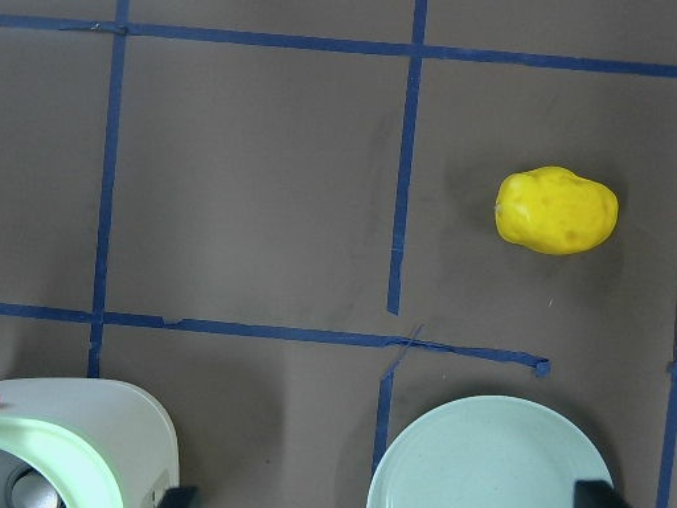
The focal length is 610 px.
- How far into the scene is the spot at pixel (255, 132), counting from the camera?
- Estimated at 50.4 centimetres.
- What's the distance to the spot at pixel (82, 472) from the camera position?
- Looks like 34.1 centimetres.
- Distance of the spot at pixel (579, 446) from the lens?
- Estimated at 48.0 centimetres.
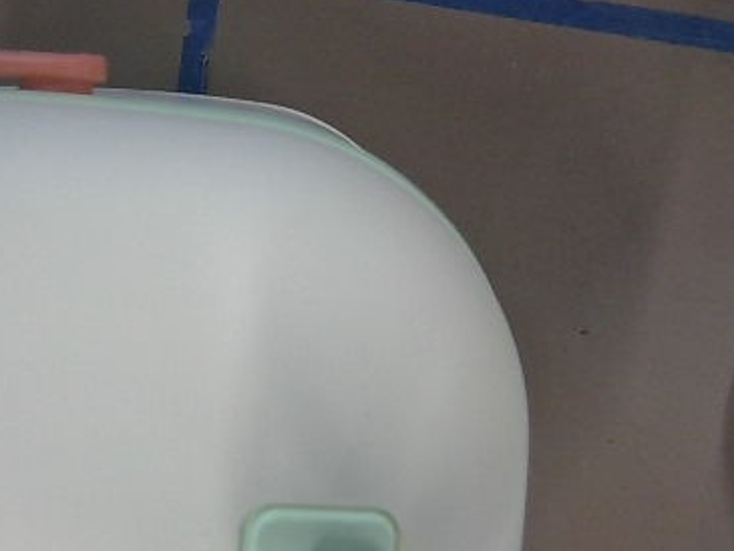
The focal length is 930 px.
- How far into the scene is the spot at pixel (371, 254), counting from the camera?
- Estimated at 15.5 centimetres.
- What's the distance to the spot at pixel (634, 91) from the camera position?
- Looks like 32.3 centimetres.
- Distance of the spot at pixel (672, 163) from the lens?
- Estimated at 33.0 centimetres.
